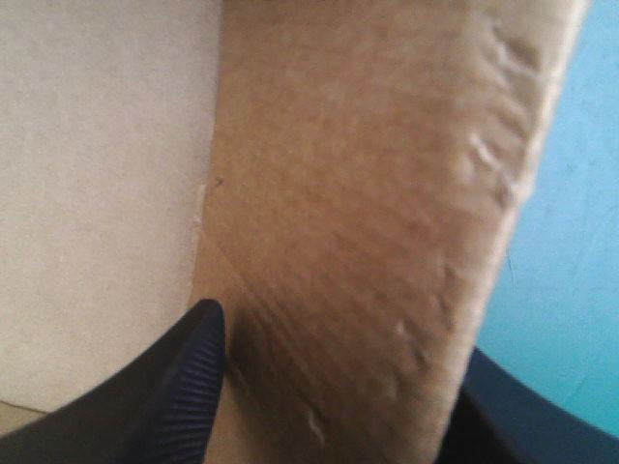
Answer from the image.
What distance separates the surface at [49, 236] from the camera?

180 mm, roughly.

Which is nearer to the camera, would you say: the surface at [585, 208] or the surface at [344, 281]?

That would be the surface at [344, 281].

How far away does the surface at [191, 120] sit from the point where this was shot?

It's roughly 165 mm from the lens.

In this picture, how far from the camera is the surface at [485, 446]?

About 70 mm.

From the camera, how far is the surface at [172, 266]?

The camera is 178 mm from the surface at [172, 266].

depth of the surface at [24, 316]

I'd say 189 mm.

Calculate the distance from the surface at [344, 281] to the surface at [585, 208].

111 mm

